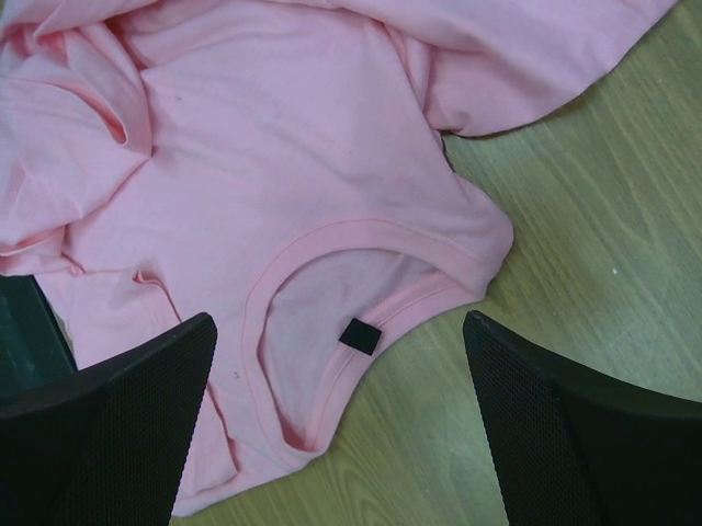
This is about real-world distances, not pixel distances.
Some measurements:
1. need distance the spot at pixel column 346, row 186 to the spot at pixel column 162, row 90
0.143 metres
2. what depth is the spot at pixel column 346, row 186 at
0.248 metres
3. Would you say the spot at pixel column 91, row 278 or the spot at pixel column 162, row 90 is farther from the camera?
the spot at pixel column 91, row 278
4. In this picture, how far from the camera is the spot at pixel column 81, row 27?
0.278 metres
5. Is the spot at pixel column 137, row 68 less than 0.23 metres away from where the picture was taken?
no
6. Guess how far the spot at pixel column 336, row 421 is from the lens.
0.263 metres
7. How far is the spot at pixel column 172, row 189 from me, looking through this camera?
0.295 metres
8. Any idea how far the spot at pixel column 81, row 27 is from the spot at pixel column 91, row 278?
0.175 metres
